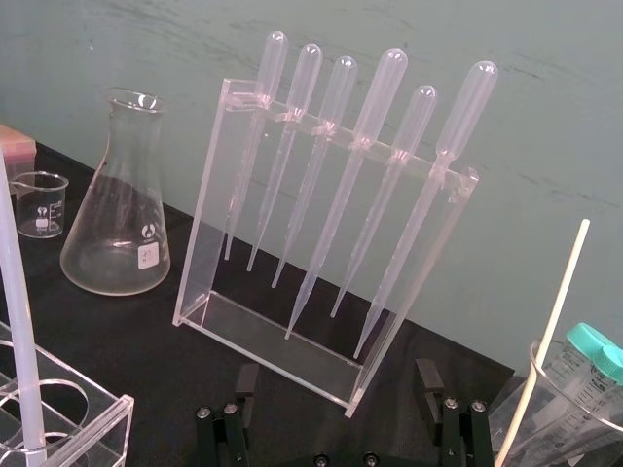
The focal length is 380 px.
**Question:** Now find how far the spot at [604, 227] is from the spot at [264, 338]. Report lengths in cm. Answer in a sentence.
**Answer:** The distance from the spot at [264, 338] to the spot at [604, 227] is 51.5 centimeters.

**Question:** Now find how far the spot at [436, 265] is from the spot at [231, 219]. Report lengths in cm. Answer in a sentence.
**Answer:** The distance from the spot at [231, 219] to the spot at [436, 265] is 45.2 centimeters.

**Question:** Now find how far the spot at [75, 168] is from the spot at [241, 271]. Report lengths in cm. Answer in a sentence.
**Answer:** The distance from the spot at [241, 271] to the spot at [75, 168] is 27.2 centimeters.

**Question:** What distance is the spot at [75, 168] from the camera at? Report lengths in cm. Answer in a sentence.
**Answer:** Relative to the camera, the spot at [75, 168] sits at a depth of 48.0 centimeters.

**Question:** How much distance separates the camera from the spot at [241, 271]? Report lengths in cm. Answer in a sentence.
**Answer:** The camera is separated from the spot at [241, 271] by 39.6 centimeters.

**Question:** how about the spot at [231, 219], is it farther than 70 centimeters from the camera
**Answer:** No

